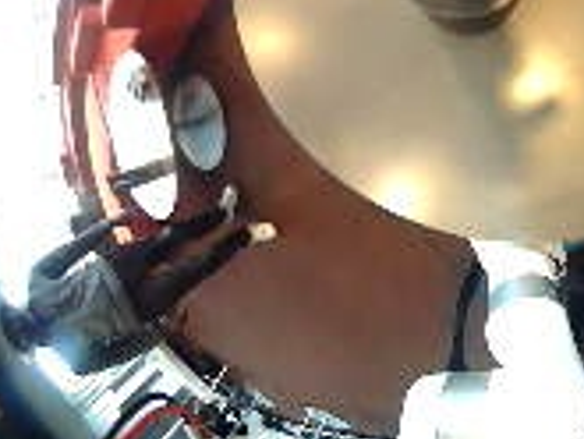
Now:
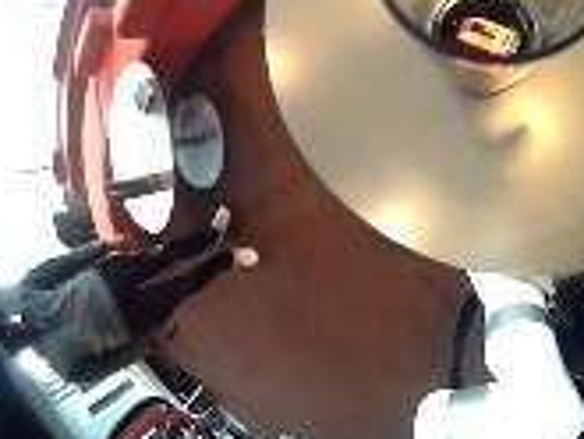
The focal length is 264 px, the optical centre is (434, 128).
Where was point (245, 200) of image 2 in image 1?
[251, 177]
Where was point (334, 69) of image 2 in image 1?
[315, 31]
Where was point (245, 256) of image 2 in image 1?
[262, 231]
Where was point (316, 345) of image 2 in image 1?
[332, 315]
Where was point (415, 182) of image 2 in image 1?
[414, 152]
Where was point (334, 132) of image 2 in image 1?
[320, 101]
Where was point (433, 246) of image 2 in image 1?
[435, 216]
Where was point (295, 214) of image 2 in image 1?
[302, 187]
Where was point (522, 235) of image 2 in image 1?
[531, 204]
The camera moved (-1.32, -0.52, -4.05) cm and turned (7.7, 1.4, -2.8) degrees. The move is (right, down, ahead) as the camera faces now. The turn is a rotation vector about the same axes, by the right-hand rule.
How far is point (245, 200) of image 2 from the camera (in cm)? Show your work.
Match in image 1: (251, 177)
Lens distortion: too large to triangulate
Depth ≈ 133.6 cm
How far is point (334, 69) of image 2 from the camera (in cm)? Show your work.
Match in image 1: (315, 31)
Lens distortion: too large to triangulate
Depth ≈ 38.0 cm
